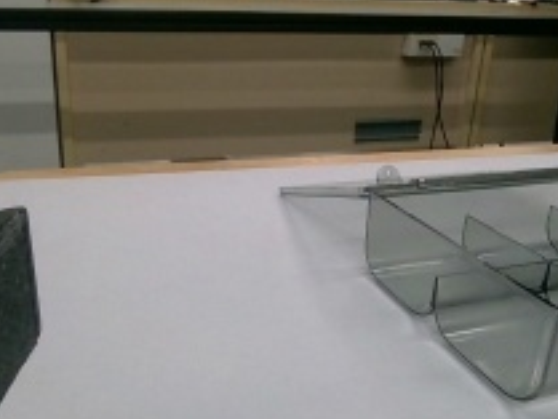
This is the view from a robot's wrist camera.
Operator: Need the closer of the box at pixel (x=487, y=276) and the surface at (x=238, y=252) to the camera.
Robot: the box at pixel (x=487, y=276)
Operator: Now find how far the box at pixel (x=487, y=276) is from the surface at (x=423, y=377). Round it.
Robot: 0.05 m
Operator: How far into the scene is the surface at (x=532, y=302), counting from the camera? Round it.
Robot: 0.20 m
